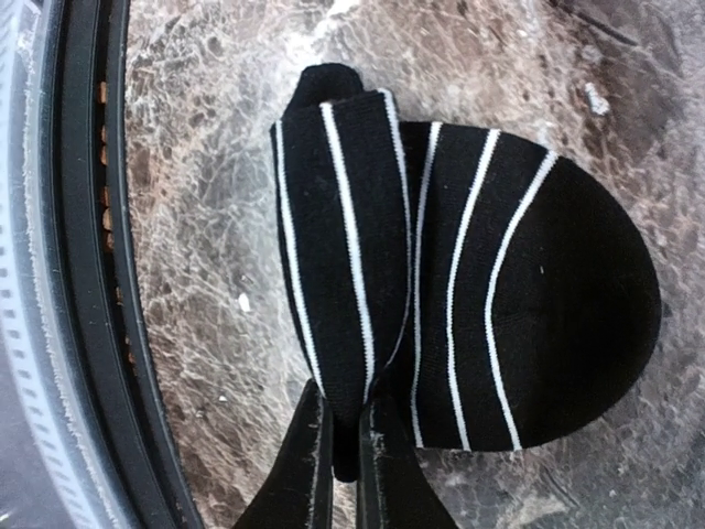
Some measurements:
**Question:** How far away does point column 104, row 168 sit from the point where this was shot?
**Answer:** 118 mm.

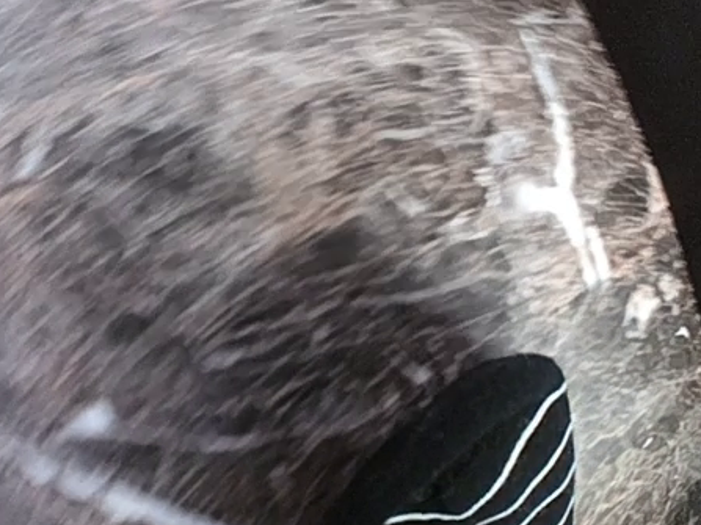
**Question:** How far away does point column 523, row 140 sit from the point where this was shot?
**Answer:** 129 mm.

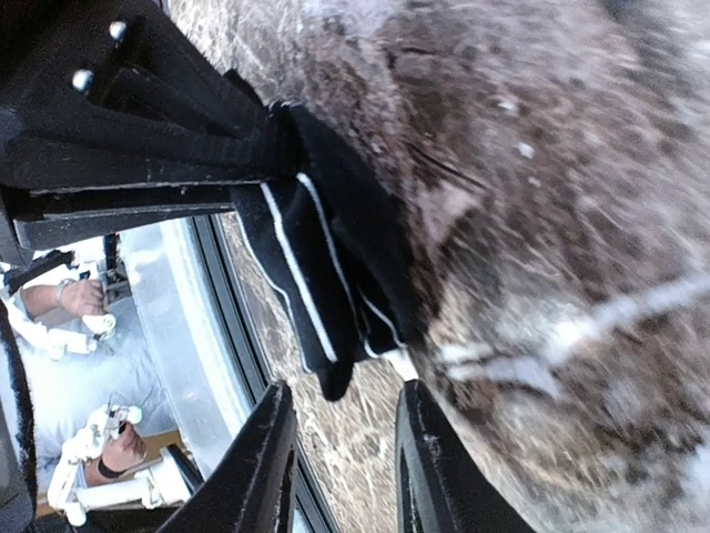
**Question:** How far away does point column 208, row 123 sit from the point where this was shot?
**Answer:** 96 mm.

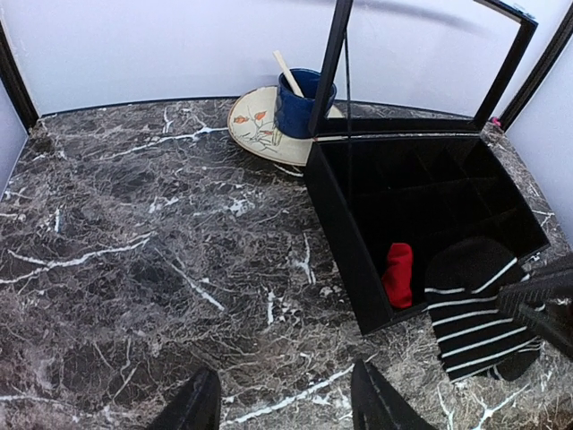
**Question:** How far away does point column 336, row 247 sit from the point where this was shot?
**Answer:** 377 mm.

